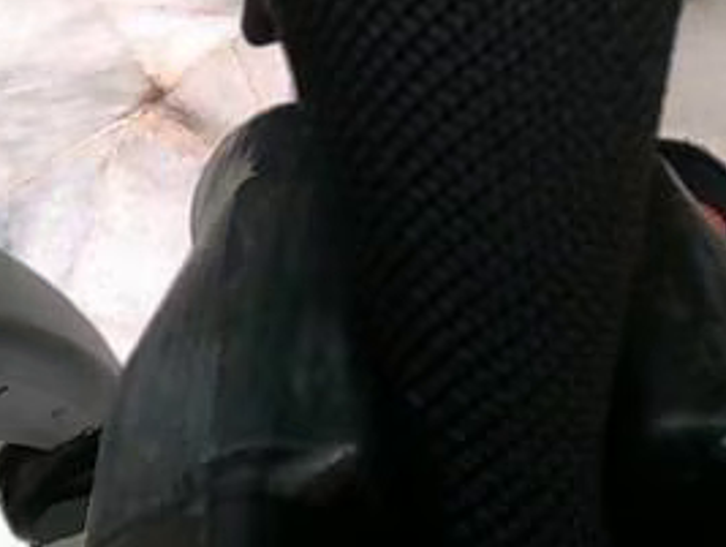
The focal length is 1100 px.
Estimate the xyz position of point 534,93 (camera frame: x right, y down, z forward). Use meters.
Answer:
(0.009, -0.009, 0.056)

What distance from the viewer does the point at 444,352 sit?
0.06 m

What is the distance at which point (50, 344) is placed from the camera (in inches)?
18.38

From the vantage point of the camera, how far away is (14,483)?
54.2 cm

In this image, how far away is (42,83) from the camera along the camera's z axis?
119.4 cm

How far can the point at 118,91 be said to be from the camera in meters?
1.17

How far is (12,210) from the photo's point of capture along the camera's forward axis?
43.85 inches

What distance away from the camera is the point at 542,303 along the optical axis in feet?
0.19

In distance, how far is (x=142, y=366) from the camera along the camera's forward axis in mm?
68

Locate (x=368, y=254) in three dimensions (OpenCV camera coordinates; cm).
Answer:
(0.0, -0.1, 6.0)

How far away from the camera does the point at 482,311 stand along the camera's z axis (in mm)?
58

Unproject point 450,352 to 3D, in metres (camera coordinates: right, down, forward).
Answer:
(0.005, 0.004, 0.059)
